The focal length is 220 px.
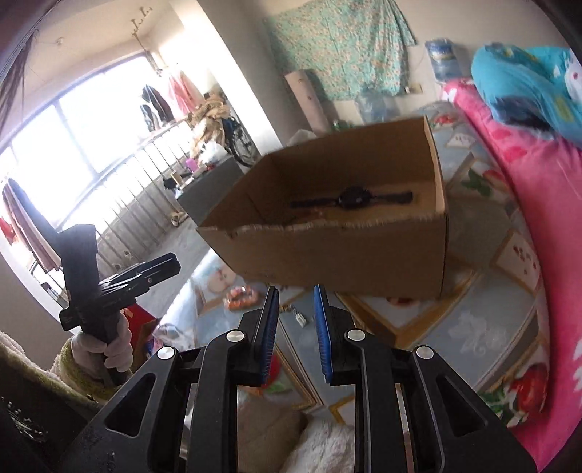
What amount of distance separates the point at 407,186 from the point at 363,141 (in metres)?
0.106

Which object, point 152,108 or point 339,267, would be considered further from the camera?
point 152,108

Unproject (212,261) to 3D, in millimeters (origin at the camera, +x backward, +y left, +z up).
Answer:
(-461, 181, -46)

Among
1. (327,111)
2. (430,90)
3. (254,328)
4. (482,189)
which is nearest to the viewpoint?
(254,328)

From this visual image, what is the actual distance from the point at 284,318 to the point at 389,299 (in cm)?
13.2

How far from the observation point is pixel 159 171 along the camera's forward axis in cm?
222.7

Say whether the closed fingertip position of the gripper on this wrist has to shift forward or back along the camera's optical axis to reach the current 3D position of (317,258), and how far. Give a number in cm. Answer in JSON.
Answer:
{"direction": "forward", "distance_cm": 9.3}

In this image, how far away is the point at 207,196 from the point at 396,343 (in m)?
1.590

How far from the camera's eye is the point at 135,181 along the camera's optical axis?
2008 millimetres

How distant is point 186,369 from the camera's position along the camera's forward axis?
0.063 m

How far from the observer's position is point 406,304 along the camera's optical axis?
0.218m

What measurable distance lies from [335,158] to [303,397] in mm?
363

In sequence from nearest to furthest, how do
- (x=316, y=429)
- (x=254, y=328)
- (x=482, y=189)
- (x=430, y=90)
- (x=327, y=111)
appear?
(x=254, y=328), (x=316, y=429), (x=482, y=189), (x=430, y=90), (x=327, y=111)

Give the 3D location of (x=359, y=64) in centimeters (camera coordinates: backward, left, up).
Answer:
(-151.1, -55.4, 156.8)

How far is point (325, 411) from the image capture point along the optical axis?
172 mm

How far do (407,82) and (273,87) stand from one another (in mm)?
1226

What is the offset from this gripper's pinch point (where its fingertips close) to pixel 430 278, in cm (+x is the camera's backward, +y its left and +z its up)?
(-4.9, -12.0, 0.2)

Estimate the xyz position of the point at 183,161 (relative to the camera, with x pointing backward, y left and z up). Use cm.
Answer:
(-242.4, 141.7, 97.1)

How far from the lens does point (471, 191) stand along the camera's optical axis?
0.791ft

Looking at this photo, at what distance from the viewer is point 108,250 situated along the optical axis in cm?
178.4

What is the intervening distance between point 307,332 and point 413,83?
86.25 inches

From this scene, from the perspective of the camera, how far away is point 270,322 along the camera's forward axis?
93 mm

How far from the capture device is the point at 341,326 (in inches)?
3.44

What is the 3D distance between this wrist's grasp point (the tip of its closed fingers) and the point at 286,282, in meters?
0.176

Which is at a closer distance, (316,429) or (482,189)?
(316,429)

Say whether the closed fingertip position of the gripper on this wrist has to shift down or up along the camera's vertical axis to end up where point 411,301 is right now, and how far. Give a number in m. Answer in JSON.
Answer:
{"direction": "down", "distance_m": 0.030}
